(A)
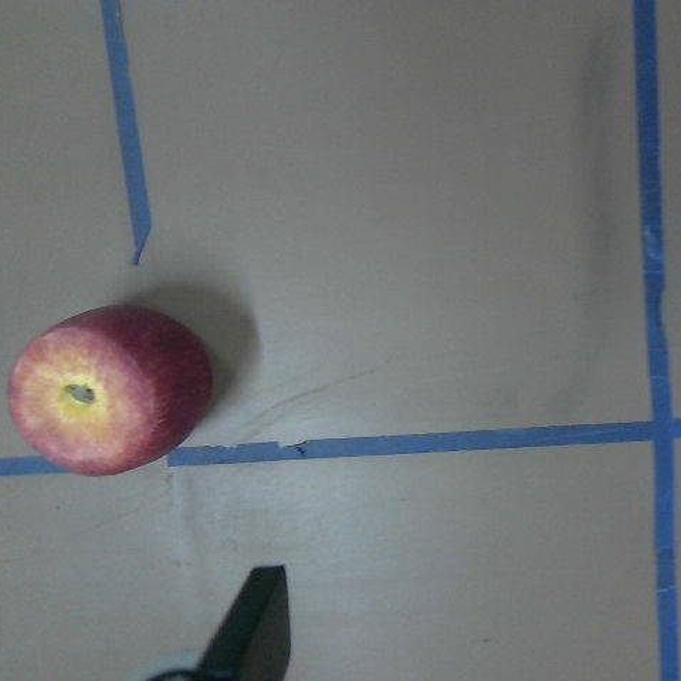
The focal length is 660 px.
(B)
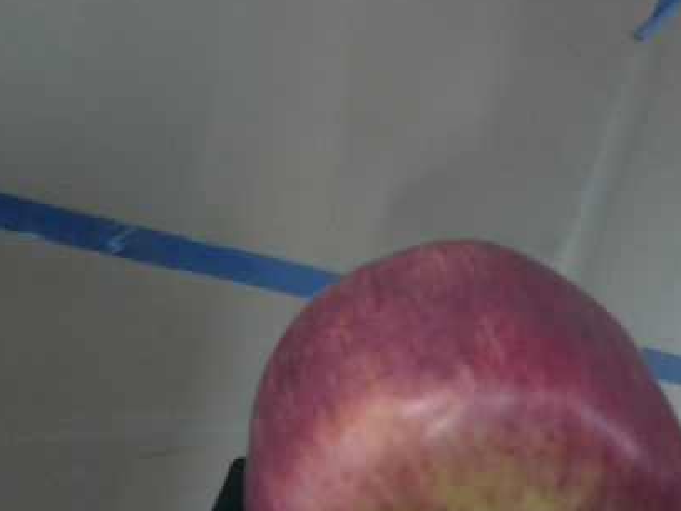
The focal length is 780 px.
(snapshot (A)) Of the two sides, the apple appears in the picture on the left.
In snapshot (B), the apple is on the right.
